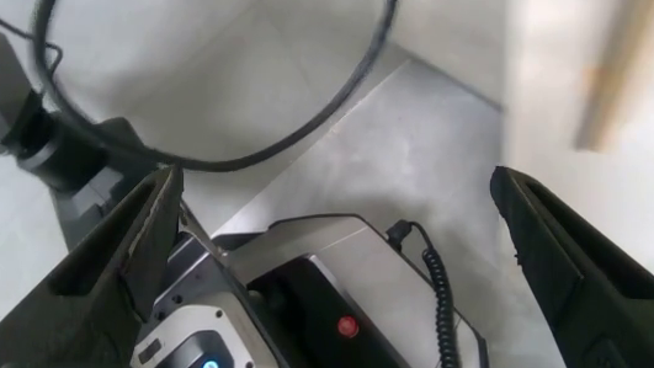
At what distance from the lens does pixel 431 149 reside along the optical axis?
2.859 ft

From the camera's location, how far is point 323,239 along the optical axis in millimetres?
725

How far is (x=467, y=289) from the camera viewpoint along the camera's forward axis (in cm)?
74.5

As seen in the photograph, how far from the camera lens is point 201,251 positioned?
53.2 cm

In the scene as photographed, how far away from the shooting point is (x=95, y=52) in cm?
59.1

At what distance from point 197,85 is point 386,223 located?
0.460 m

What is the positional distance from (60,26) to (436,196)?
0.705m

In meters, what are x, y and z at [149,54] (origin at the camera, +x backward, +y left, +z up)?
(-0.637, 0.285, 0.209)

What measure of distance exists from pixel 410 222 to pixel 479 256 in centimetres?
13.9

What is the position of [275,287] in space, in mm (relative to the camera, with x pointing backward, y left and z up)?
(-677, 87, -175)

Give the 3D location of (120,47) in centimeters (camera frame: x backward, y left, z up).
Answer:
(-60.7, 31.8, 21.1)

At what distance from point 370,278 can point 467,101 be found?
0.452 m

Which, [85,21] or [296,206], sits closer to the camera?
[85,21]

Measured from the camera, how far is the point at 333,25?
0.799 metres

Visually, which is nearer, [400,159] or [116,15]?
[116,15]

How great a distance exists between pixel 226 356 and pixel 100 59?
47.7 centimetres

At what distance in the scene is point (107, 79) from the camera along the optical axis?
627 millimetres

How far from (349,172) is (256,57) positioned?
33.2cm

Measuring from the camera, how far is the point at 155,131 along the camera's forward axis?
0.733m

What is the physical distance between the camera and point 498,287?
2.380ft

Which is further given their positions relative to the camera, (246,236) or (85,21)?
(246,236)
